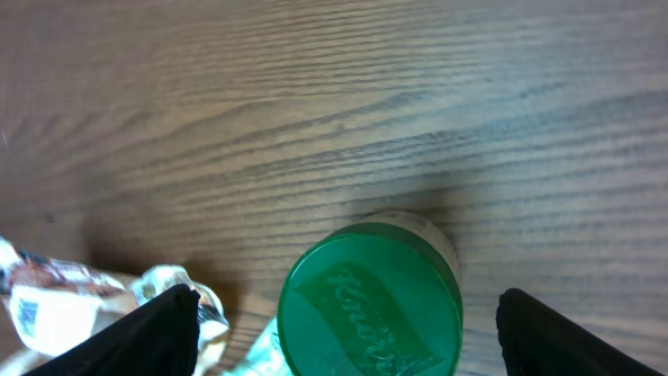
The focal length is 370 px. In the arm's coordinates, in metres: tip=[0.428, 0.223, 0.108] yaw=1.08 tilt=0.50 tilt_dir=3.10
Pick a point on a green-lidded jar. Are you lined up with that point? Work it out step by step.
Green-lidded jar: pixel (371, 307)
Spot straight below the gripper: (376, 277)
Offset right in the picture ≈ -0.002 m
Offset up in the picture ≈ -0.010 m
Picture right, in the arm's axes = (cos(yaw), sin(yaw)) = (cos(1.08), sin(1.08)) = (0.471, 0.882)
Picture up, in the arm's axes = (-sin(yaw), cos(yaw)) = (-0.882, 0.471)
Move = offset right * picture right + offset up * picture up = -0.002 * (0.471, 0.882) + (-0.010) * (-0.882, 0.471) = (0.008, -0.006) m
Target = tip + move = (0.428, 0.223) + (0.008, -0.006) = (0.436, 0.217) m
Distance to move = sqrt(0.008^2 + (-0.006)^2) = 0.010 m
Lined up (within 0.02 m)? 0.010 < 0.02, so yes
